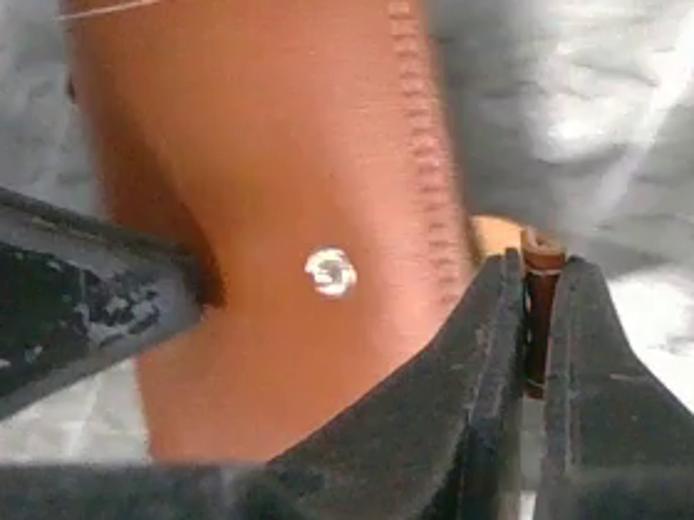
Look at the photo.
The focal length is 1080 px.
What's the camera's distance to the surface at (211, 110)? Report lengths in centimetres. Format: JSON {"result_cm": 19.3}
Distance of the surface at (23, 75) from the lens? Report lengths in centimetres. Format: JSON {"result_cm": 23.1}
Need depth of the surface at (261, 390) from the camera. Report lengths in centimetres. Format: JSON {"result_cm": 20.4}
